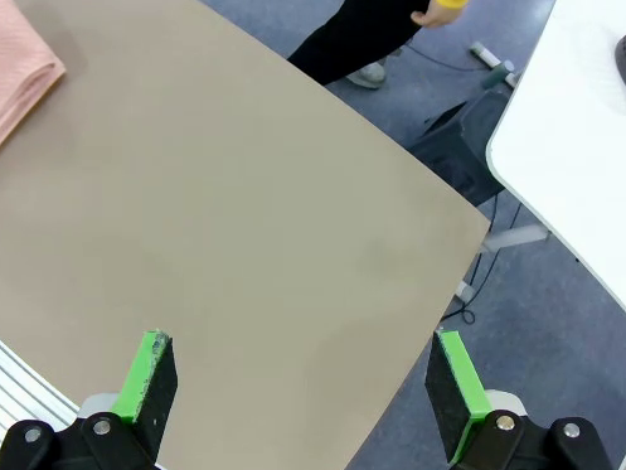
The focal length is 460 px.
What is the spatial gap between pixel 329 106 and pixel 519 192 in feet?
1.237

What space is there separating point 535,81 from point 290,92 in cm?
52.3

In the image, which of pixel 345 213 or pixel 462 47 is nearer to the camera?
pixel 345 213

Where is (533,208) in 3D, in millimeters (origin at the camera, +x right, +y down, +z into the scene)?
(408, -47, 778)

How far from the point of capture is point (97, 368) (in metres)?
0.556

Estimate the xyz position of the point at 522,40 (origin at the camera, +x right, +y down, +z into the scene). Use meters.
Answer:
(1.058, -0.956, 1.976)

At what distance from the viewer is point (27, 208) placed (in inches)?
22.06

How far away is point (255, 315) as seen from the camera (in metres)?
0.620

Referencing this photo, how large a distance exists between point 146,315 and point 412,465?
1.385 metres

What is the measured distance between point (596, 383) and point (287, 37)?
2055mm

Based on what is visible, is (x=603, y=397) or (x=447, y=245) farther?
(x=603, y=397)

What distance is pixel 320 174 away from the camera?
67.3 centimetres

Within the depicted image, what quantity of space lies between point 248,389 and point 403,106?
4.690 ft

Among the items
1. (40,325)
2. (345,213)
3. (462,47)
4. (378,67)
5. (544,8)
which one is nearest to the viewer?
(40,325)

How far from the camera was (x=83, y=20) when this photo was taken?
616mm

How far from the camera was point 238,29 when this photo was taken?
67.7 cm

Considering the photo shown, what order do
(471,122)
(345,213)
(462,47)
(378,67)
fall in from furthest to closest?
1. (462,47)
2. (378,67)
3. (471,122)
4. (345,213)

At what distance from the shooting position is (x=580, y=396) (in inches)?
69.05

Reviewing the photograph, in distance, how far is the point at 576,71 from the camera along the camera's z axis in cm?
86.6

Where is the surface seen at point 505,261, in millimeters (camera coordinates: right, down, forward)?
(781, 109, 1738)

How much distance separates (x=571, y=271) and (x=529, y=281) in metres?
0.269

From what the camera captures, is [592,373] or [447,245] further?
[592,373]

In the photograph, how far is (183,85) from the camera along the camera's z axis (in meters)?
0.642
